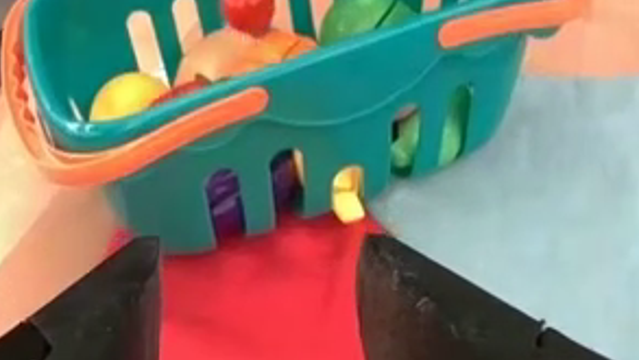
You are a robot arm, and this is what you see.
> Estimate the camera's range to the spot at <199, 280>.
Close to 0.299 m.
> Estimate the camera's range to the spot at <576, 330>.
Close to 0.273 m.
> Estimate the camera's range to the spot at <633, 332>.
Close to 0.272 m.
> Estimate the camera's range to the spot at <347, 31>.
Close to 0.368 m.
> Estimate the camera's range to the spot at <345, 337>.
Close to 0.275 m.
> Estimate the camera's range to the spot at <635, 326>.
Close to 0.274 m.
